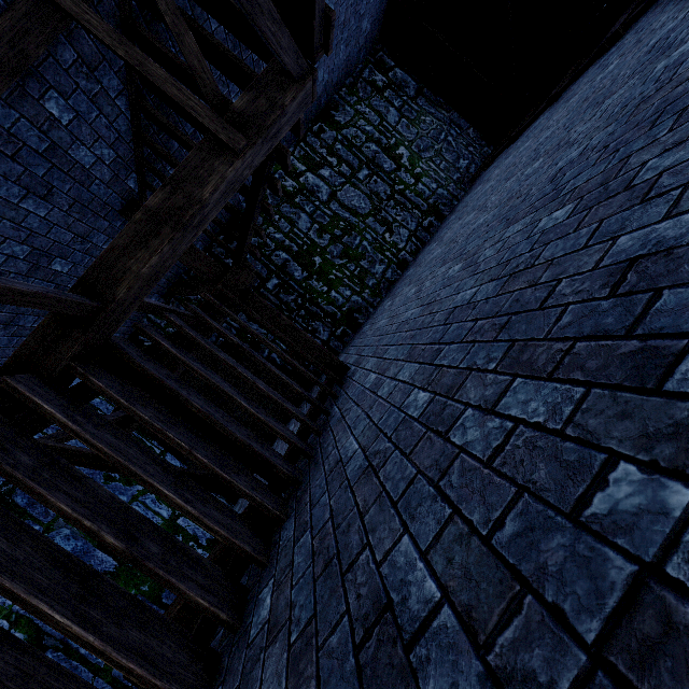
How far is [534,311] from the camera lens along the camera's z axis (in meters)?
1.64

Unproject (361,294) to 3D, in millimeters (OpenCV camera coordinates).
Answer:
(408, -1225, 8430)

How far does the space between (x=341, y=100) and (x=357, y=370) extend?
7408 millimetres

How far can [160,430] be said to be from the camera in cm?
265

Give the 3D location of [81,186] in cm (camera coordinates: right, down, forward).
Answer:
(-313, -188, 410)

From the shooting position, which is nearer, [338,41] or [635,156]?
[635,156]

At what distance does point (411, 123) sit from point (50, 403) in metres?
9.41

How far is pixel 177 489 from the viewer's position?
245 cm

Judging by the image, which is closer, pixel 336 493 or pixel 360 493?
pixel 360 493

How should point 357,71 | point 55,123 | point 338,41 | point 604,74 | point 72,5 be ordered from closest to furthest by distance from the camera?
1. point 72,5
2. point 55,123
3. point 604,74
4. point 338,41
5. point 357,71

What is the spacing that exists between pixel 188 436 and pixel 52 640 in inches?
66.5

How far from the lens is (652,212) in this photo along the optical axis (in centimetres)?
137

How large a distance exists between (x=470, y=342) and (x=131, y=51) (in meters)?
3.23

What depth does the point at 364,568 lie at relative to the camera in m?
1.40

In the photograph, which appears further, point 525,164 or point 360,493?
point 525,164

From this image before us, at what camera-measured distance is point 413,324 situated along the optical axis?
3625 millimetres

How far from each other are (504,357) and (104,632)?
239cm

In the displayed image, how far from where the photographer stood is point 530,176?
370 centimetres

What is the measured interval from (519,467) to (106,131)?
5.12 m

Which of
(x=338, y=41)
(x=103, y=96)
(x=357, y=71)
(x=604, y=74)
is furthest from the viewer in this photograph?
(x=357, y=71)

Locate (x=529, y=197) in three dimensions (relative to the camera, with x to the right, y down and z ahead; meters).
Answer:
(1.68, -1.34, 3.14)

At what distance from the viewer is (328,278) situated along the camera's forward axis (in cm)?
834

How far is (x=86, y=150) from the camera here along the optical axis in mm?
3840
